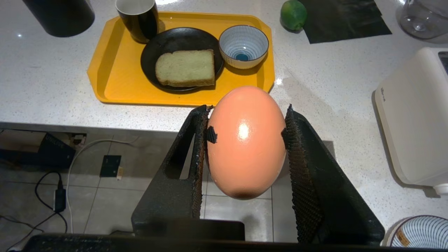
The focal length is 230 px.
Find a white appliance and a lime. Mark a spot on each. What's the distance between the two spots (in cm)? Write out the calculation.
White appliance: pixel (413, 119), depth ~ 40.4 cm
Lime: pixel (293, 14), depth ~ 58.6 cm
Gap across the image ~ 32.1 cm
Depth gap = 58.6 - 40.4 = 18.2 cm
Distance = sqrt(gap across the image**2 + depth gap**2) = sqrt(32.1**2 + 18.2**2) = 36.9 cm
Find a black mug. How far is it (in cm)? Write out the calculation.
Pixel: (138, 17)
Edges: (123, 21), (159, 21)
Apparent span = 159 - 123 = 36 px
Physical span ~ 8.2 cm
Depth = focal length * physical span / apparent span = 230 * 8.2 / 36 = 52.4 cm
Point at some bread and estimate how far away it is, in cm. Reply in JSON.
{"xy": [185, 68], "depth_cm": 52.2}
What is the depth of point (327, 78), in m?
0.561
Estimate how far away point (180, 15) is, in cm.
62.9
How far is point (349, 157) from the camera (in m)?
0.472
